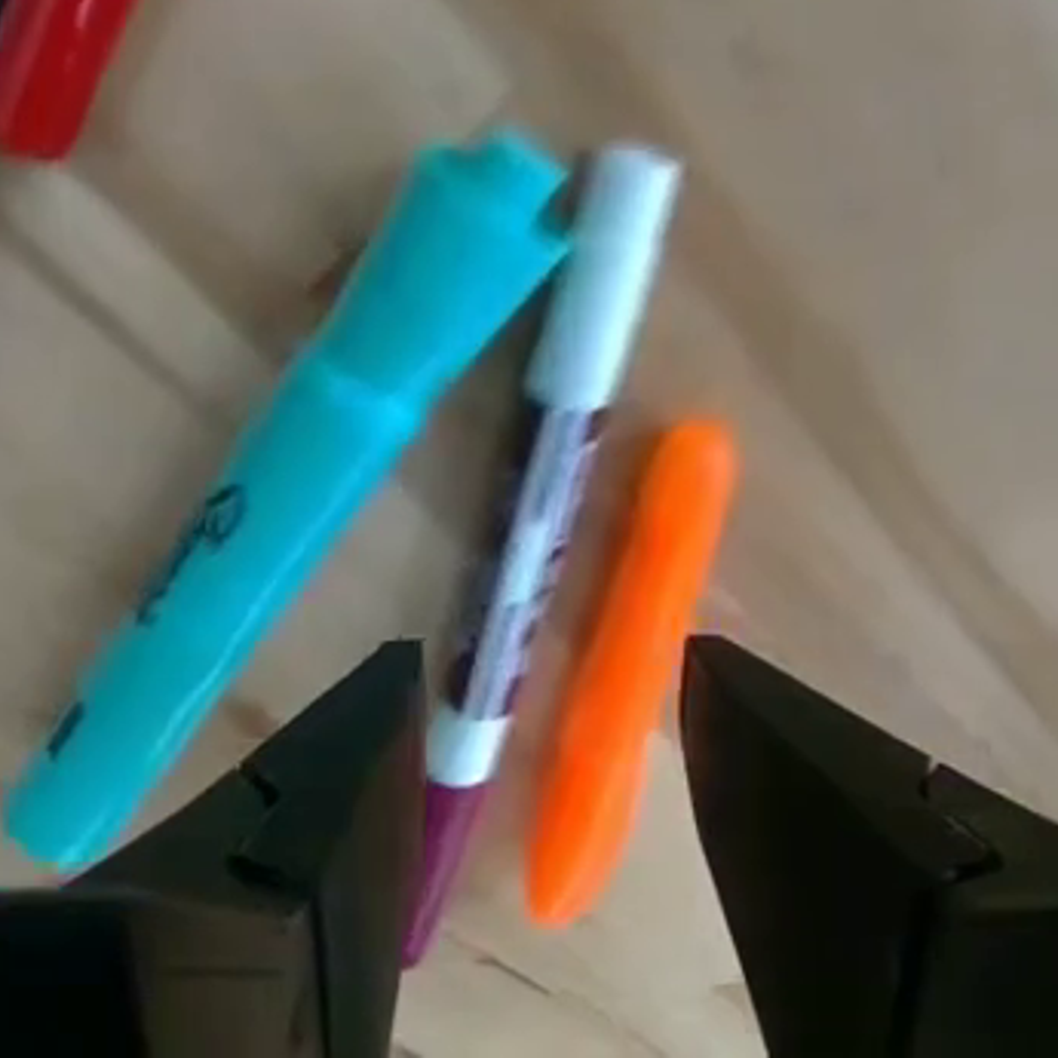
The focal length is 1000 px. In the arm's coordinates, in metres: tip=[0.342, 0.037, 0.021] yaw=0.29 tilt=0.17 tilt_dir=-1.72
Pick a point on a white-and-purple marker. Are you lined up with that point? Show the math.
White-and-purple marker: pixel (529, 522)
Where the gripper would land: (562, 553)
Error right in the image ≈ -0.004 m
Error up in the image ≈ 0.004 m
Image right, in the arm's axes = (cos(yaw), sin(yaw)) = (cos(0.29), sin(0.29)) = (0.958, 0.286)
Image up, in the arm's axes = (-sin(yaw), cos(yaw)) = (-0.286, 0.958)
Move = error right * image right + error up * image up = -0.004 * (0.958, 0.286) + 0.004 * (-0.286, 0.958) = (-0.005, 0.003) m
Goal = tip + move = (0.342, 0.037) + (-0.005, 0.003) = (0.337, 0.040) m
Distance to move = sqrt((-0.005)^2 + 0.003^2) = 0.006 m
Lined up (within 0.02 m)? 0.006 < 0.02, so yes
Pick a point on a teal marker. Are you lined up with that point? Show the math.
Teal marker: pixel (283, 522)
Where the gripper would land: (562, 553)
Error right in the image ≈ -0.034 m
Error up in the image ≈ 0.008 m
Image right, in the arm's axes = (cos(yaw), sin(yaw)) = (cos(0.29), sin(0.29)) = (0.958, 0.286)
Image up, in the arm's axes = (-sin(yaw), cos(yaw)) = (-0.286, 0.958)
Move = error right * image right + error up * image up = -0.034 * (0.958, 0.286) + 0.008 * (-0.286, 0.958) = (-0.035, -0.002) m
Goal = tip + move = (0.342, 0.037) + (-0.035, -0.002) = (0.307, 0.035) m
Distance to move = sqrt((-0.035)^2 + (-0.002)^2) = 0.035 m
Lined up (within 0.02 m)? 0.035 >= 0.02, so no
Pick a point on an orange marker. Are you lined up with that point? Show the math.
Orange marker: pixel (633, 660)
Where the gripper would land: (562, 553)
Error right in the image ≈ 0.011 m
Error up in the image ≈ -0.018 m
Image right, in the arm's axes = (cos(yaw), sin(yaw)) = (cos(0.29), sin(0.29)) = (0.958, 0.286)
Image up, in the arm's axes = (-sin(yaw), cos(yaw)) = (-0.286, 0.958)
Move = error right * image right + error up * image up = 0.011 * (0.958, 0.286) + (-0.018) * (-0.286, 0.958) = (0.016, -0.014) m
Goal = tip + move = (0.342, 0.037) + (0.016, -0.014) = (0.358, 0.023) m
Distance to move = sqrt(0.016^2 + (-0.014)^2) = 0.021 m
Lined up (within 0.02 m)? 0.021 >= 0.02, so no
